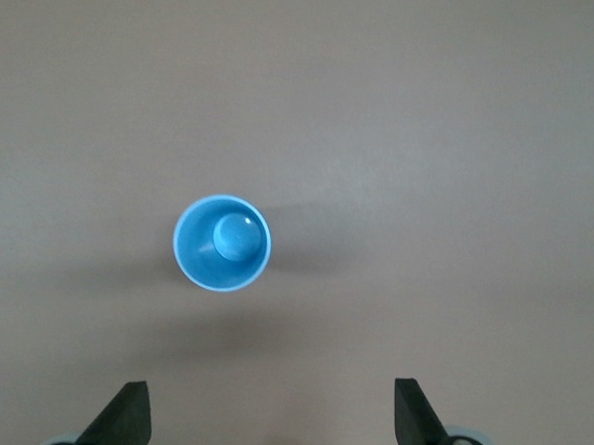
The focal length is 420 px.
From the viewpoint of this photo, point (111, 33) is 45 cm away.
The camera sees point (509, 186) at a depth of 46 cm.
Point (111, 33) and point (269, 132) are 20 cm apart.
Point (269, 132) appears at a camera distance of 45 cm.
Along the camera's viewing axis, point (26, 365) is 46 cm out.
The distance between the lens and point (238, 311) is 46 cm.
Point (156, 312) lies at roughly 46 cm from the camera.
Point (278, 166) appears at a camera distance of 46 cm.
